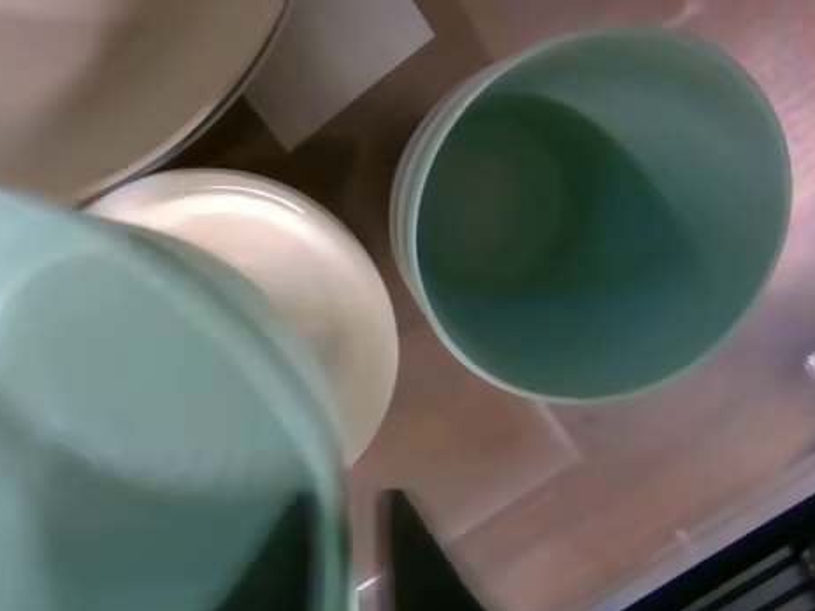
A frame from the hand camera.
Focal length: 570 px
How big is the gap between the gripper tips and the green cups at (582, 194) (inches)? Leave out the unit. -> 5.3
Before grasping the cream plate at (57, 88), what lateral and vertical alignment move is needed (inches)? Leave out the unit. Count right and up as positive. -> (-3.8, 2.3)
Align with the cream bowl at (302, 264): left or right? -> left
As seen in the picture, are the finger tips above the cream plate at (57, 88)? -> no
